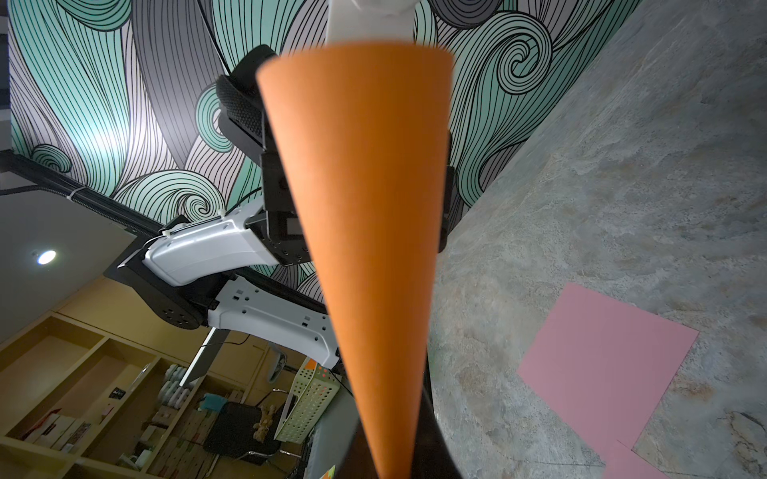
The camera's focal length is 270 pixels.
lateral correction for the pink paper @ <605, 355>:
Right
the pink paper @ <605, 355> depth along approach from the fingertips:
11.6 cm
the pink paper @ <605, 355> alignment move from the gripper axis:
Right by 19.7 cm, down by 11.5 cm
